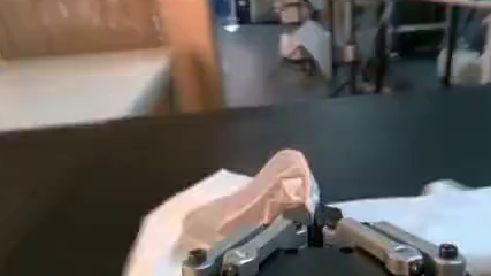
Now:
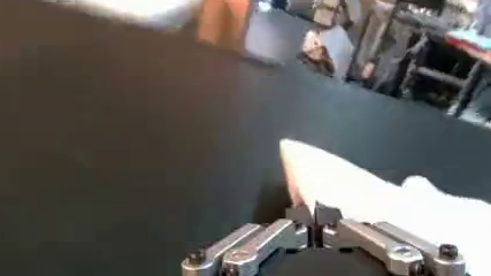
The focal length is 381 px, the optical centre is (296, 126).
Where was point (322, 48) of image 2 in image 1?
[300, 48]
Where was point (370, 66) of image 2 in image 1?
[351, 47]
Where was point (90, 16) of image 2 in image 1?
[79, 130]
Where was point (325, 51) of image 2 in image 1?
[304, 49]
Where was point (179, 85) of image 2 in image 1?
[182, 168]
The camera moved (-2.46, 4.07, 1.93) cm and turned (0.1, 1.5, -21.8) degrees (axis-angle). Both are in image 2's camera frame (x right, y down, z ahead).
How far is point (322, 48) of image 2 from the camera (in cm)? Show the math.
Same point in image 1: (300, 48)
Lens distortion: small
Corrected for the turn = (300, 48) rotated by (-0.1, -1.5, 21.8) degrees = (319, 54)
Disparity in y = 54 − 48 = 6 px, too small to triangulate
Estimated depth ≈ 343.9 cm
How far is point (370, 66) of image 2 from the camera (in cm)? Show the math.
Same point in image 1: (351, 47)
Lens distortion: small
Corrected for the turn = (351, 47) rotated by (-0.1, -1.5, 21.8) degrees = (366, 72)
Disparity in y = 72 − 66 = 6 px, too small to triangulate
Estimated depth ≈ 240.3 cm
